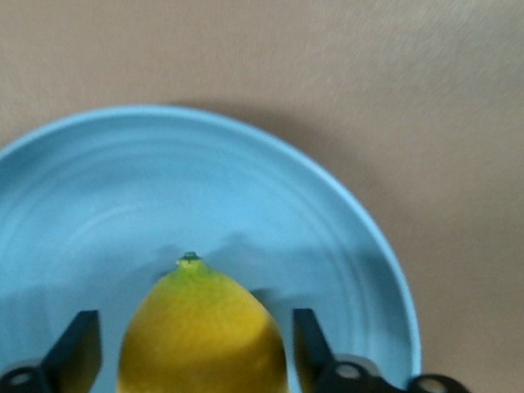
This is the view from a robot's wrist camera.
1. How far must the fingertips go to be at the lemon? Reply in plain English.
The lemon is 3.3 centimetres away.
